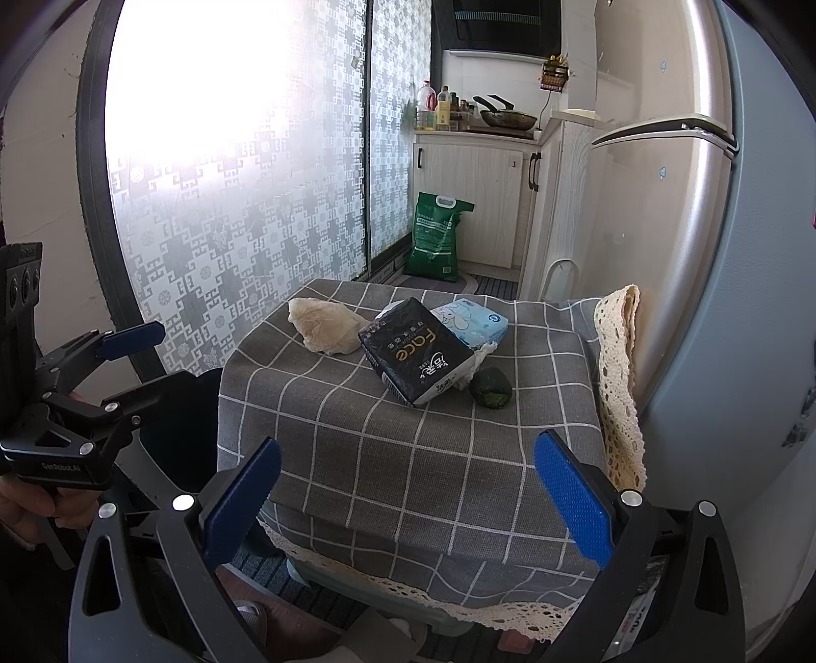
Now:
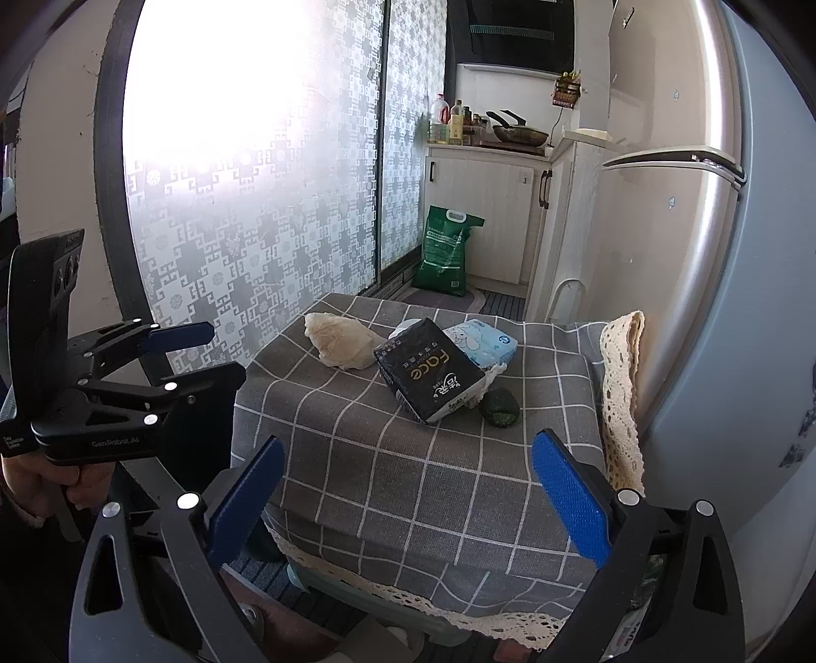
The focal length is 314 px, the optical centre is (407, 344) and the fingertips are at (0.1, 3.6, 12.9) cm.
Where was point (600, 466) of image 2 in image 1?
[601, 456]
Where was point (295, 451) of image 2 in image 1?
[280, 439]
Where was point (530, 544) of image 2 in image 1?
[527, 532]
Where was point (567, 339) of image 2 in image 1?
[560, 318]
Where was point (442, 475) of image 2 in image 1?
[431, 459]
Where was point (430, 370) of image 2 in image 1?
[416, 350]
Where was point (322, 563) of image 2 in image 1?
[314, 556]
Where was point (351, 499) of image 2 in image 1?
[339, 488]
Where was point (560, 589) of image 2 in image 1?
[561, 578]
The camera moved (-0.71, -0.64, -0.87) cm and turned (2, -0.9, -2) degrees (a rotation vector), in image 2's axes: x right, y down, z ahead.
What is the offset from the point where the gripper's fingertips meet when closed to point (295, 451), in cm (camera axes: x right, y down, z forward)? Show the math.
Same point in image 1: (280, 439)
Lens distortion: too large to triangulate
Estimated depth ≈ 20.5 cm
Right of the camera ≈ -8.0 cm
Down from the camera ≈ 7.6 cm
From the fingertips = (right, down, depth) - fingertips = (-8.0, 7.6, 20.5) - (0.1, 3.6, 12.9) = (-8.1, 4.0, 7.6) cm
Between the fingers? no
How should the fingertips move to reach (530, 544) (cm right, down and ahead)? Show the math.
Same point in image 1: (527, 532)
Lens distortion: too large to triangulate
Estimated depth ≈ 14.5 cm
Right of the camera ≈ 7.2 cm
Down from the camera ≈ 11.7 cm
From the fingertips = (right, down, depth) - fingertips = (7.2, 11.7, 14.5) - (0.1, 3.6, 12.9) = (7.1, 8.1, 1.6) cm
Between the fingers? no
